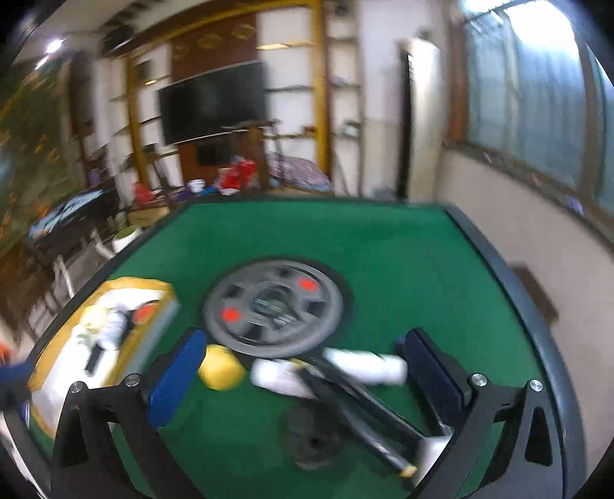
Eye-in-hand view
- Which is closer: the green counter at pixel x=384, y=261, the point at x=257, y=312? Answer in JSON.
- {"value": "point at x=257, y=312"}
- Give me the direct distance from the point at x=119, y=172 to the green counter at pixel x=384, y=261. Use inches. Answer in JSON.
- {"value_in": 130.1}
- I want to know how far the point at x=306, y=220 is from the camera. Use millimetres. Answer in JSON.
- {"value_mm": 539}
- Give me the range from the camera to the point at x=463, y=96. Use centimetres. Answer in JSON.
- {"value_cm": 122.3}
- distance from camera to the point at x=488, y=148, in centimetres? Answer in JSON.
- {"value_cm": 110.4}
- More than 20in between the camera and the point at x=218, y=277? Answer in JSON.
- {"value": false}
